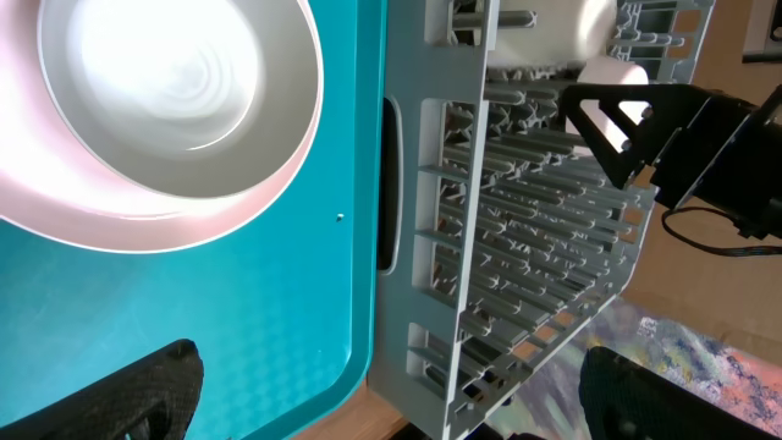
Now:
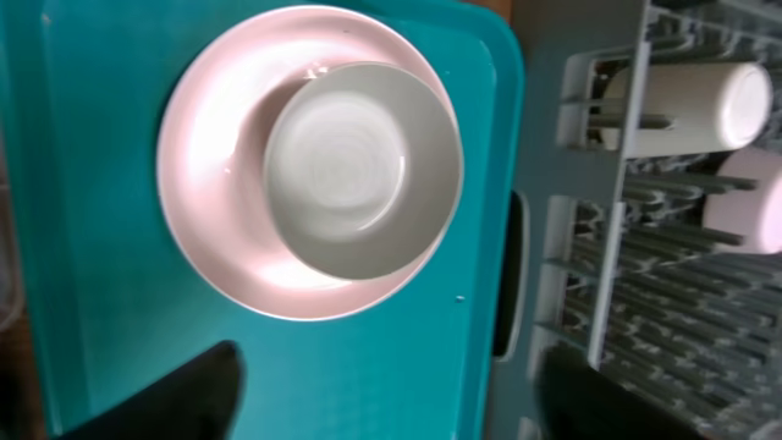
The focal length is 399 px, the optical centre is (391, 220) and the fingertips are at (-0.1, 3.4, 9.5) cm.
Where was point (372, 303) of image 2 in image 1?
[243, 223]
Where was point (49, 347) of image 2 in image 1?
out of view
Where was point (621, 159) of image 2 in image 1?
[484, 54]
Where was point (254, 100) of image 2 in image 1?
out of view
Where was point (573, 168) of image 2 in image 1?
[440, 66]
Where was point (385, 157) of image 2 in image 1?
[231, 55]
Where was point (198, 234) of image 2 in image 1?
out of view
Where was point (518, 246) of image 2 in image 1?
[394, 156]
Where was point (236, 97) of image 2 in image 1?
out of view
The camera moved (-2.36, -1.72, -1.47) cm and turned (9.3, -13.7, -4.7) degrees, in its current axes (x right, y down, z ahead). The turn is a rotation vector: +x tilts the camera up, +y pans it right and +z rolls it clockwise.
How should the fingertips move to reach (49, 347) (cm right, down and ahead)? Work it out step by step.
Match in image 1: out of view, so can't triangulate
Depth by eye: about 19.7 cm
Right of the camera: about -17.2 cm
Down from the camera: about 6.4 cm
From the fingertips = (right, down, depth) - fingertips = (-17.2, 6.4, 19.7) - (-0.1, 3.4, 9.5) = (-17.1, 3.0, 10.2) cm
Is that point where the fingertips would close? no
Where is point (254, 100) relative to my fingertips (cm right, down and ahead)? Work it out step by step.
Match in image 1: out of view, so can't triangulate
Depth by eye: about 22.1 cm
Right of the camera = (x - centre x) * depth / focal length = (254 - 391) * 22.1 / 399 = -7.6 cm
Down from the camera = (y - centre y) * depth / focal length = (100 - 220) * 22.1 / 399 = -6.6 cm
From the fingertips = (right, down, depth) - fingertips = (-7.6, -6.6, 22.1) - (-0.1, 3.4, 9.5) = (-7.5, -10.0, 12.6) cm
Is that point where the fingertips would close? no
